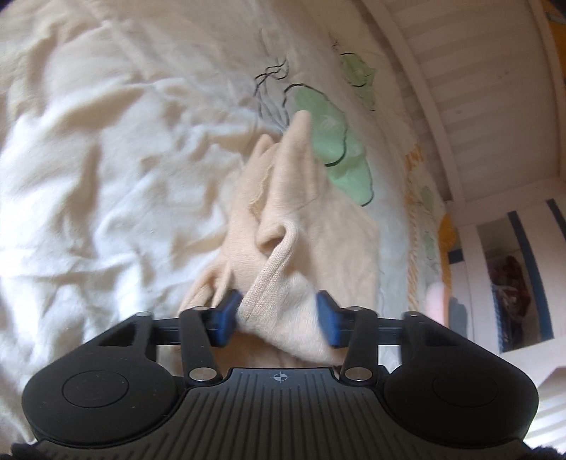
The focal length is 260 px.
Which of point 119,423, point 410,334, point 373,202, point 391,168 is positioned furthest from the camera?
point 391,168

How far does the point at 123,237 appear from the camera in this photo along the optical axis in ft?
0.388

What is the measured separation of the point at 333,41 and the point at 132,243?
854 mm

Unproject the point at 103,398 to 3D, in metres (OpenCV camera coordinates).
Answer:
(-0.043, 0.039, 0.045)

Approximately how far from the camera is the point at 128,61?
0.427 feet

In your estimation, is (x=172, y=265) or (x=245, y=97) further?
(x=245, y=97)

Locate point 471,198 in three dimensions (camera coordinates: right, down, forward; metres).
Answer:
(1.085, -0.223, 1.203)

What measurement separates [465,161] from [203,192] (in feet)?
4.548

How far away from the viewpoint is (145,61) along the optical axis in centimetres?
14.2

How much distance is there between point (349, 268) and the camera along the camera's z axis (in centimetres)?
23.3

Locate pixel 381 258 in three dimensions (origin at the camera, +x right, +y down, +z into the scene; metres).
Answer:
(0.168, 0.035, 0.412)

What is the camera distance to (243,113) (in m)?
0.218

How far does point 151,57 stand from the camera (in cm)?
14.8

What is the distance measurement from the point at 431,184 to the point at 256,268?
1228mm

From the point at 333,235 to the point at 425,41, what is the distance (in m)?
1.083

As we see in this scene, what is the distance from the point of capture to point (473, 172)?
1.085 meters

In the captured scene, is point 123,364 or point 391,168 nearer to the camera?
point 123,364

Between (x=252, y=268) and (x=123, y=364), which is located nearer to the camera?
(x=123, y=364)

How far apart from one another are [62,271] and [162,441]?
9.1 cm

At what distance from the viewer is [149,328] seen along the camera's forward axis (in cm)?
8.0

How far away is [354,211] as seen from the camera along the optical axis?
29.1 centimetres

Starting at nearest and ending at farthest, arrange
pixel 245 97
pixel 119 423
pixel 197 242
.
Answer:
1. pixel 119 423
2. pixel 197 242
3. pixel 245 97

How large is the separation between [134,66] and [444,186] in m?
1.445
